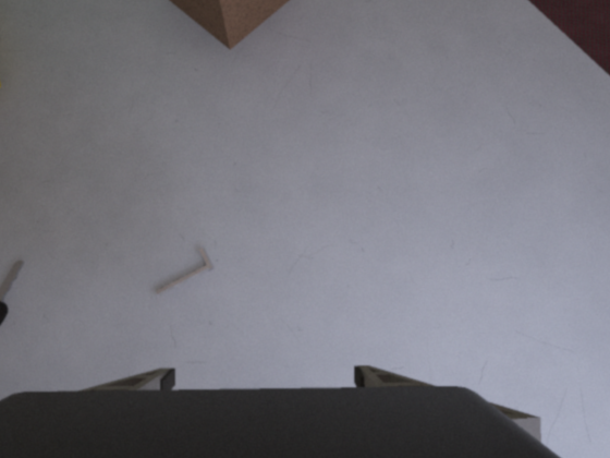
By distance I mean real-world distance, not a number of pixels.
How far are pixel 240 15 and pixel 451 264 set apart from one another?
26.2cm

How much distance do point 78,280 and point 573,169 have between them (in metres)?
0.390

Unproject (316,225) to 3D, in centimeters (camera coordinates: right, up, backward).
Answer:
(0.9, 0.3, -31.5)

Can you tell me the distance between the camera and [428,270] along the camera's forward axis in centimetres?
30.6

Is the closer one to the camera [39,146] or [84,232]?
[84,232]

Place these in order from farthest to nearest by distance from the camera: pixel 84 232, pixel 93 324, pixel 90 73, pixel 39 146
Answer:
pixel 90 73 > pixel 39 146 > pixel 84 232 > pixel 93 324

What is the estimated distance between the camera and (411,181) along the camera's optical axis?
1.078 feet

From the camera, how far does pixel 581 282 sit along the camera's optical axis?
0.305 m

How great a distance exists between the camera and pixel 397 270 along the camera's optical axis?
30.5 cm

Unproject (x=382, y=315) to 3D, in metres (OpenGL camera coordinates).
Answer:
(0.056, -0.062, -0.294)

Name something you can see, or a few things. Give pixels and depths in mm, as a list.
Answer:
- hex key (188, 276): 296 mm

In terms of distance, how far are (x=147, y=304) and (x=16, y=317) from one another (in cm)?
9.4

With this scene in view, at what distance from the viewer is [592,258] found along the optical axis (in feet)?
1.021

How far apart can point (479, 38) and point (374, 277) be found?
238 millimetres

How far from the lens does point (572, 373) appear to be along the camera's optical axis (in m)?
0.285

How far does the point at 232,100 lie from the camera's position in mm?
349

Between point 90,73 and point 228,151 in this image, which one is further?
point 90,73

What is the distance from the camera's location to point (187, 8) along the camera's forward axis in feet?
1.199
